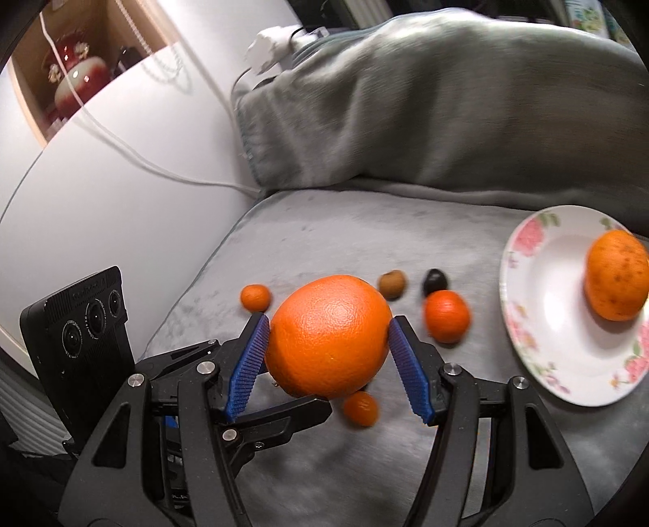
* **the big orange located at column 330, row 336-to-glazed white plate located at column 527, row 309 depth gap:** 1.3 in
* **distance camera to the blanket located at column 308, row 239:** 13.2 in
* **farther target (the point at column 259, row 307, the point at column 213, row 302):** The point at column 213, row 302
